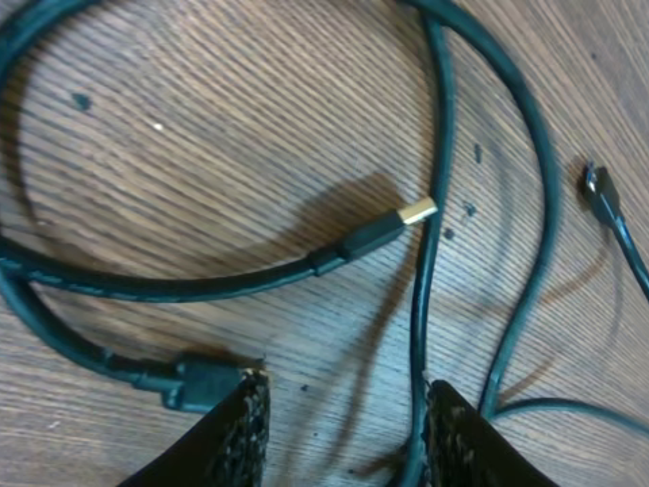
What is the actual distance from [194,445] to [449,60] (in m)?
0.122

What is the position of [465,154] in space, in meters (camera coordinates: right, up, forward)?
(0.048, 0.030, 0.145)

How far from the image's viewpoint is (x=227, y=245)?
120mm

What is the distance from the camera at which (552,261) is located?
182 mm

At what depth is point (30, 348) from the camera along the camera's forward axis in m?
0.107

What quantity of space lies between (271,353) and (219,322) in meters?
0.020

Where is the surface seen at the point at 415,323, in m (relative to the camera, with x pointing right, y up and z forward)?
(0.033, -0.029, 0.155)

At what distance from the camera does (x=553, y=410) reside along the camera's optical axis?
21.8cm

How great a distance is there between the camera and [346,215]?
13.2 cm

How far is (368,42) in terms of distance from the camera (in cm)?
12.0

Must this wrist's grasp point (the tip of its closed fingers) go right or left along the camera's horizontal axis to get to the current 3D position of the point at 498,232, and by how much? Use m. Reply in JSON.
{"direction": "right", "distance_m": 0.061}

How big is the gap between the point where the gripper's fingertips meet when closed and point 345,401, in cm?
6.2

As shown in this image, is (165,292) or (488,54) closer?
(165,292)

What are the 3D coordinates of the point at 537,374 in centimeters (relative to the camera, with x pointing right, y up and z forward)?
(10.2, -6.2, 20.2)

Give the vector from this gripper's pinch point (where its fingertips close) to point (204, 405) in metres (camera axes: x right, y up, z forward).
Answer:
(-0.037, -0.009, 0.025)

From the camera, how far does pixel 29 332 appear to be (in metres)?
0.105

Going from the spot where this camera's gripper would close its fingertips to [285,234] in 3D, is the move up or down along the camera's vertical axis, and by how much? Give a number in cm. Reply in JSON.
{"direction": "up", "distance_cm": 3.6}

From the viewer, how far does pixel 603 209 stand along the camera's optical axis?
18.2 cm

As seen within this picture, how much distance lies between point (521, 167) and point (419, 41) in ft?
0.208

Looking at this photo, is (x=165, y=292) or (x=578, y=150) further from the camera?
(x=578, y=150)

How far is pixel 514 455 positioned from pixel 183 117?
97 millimetres

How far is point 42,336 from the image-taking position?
10.5 cm

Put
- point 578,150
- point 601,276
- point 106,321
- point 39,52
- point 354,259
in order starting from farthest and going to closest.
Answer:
point 601,276 → point 578,150 → point 354,259 → point 106,321 → point 39,52

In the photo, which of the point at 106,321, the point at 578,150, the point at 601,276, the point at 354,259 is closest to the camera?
the point at 106,321

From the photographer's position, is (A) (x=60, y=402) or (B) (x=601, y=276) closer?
(A) (x=60, y=402)

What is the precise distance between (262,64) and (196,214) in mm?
41

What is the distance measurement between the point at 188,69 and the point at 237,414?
77 millimetres
